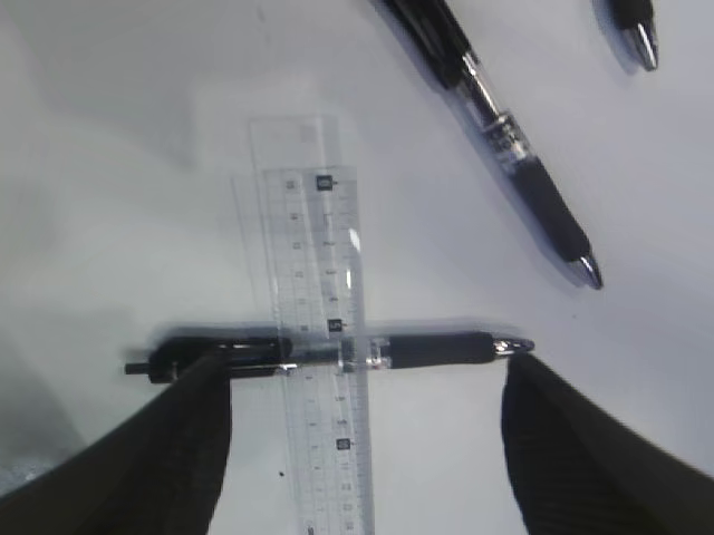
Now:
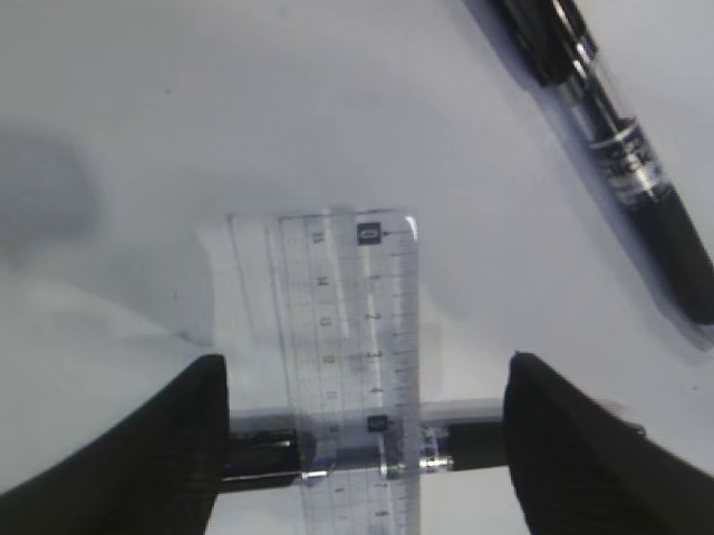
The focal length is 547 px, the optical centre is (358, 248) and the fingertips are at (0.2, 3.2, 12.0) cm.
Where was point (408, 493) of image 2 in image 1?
[359, 382]
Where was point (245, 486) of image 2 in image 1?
[243, 374]
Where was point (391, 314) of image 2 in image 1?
[341, 242]
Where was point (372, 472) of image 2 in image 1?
[332, 365]
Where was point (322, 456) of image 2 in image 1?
[297, 354]
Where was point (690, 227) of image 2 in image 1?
[552, 188]
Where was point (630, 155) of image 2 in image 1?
[505, 136]
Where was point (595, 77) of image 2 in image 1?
[477, 80]
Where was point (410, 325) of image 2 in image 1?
[355, 251]
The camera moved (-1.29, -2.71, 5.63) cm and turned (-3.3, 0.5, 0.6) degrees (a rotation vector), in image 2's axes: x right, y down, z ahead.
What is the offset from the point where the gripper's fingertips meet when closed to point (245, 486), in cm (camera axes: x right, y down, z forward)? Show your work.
In image 1: (243, 374)
Lens distortion: small
Without the rotation = (243, 374) rotated by (3.3, -0.5, -0.6) degrees = (241, 343)
Parallax in y = 343 - 486 = -143 px
Pixels from centre = 343 - 248 = 95 px
Depth = (focal length × move down - pixels from centre × move ahead) / parallax = (547 × (-2.71) - 95 × 5.63) / (-143) = (-1482.37 - 534.85) / (-143) = -2017.22 / (-143) = 14.1 cm
Right of the camera = (x - centre x) × depth / focal length = (245 - 358) × 14.1 / 547 = -2.9 cm
Down from the camera = (y - centre y) × depth / focal length = (486 - 248) × 14.1 / 547 = 6.1 cm
Offset = (right, down, depth) - fingertips = (-2.9, 6.1, 14.1) - (0.2, 3.2, 12.0) = (-3.1, 2.9, 2.1) cm
If I closed now, would that point be between the fingertips? no
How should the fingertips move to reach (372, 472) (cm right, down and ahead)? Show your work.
In image 1: (332, 365)
Lens distortion: small
Without the rotation = (332, 365) rotated by (3.3, -0.5, -0.6) degrees = (329, 333)
Parallax in y = 333 - 472 = -139 px
Pixels from centre = 333 - 248 = 85 px
Depth = (focal length × move down - pixels from centre × move ahead) / parallax = (547 × (-2.71) - 85 × 5.63) / (-139) = (-1482.37 - 478.55) / (-139) = -1960.92 / (-139) = 14.1 cm
Right of the camera = (x - centre x) × depth / focal length = (372 - 358) × 14.1 / 547 = 0.4 cm
Down from the camera = (y - centre y) × depth / focal length = (472 - 248) × 14.1 / 547 = 5.8 cm
Offset = (right, down, depth) - fingertips = (0.4, 5.8, 14.1) - (0.2, 3.2, 12.0) = (0.2, 2.6, 2.1) cm
If I closed now, would that point be between the fingertips? no
